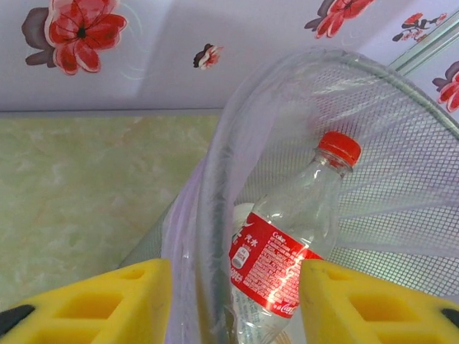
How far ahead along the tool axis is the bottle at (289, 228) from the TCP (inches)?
4
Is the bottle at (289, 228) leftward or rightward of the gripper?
right
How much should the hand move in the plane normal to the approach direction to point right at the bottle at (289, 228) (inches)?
right 1, then down 3
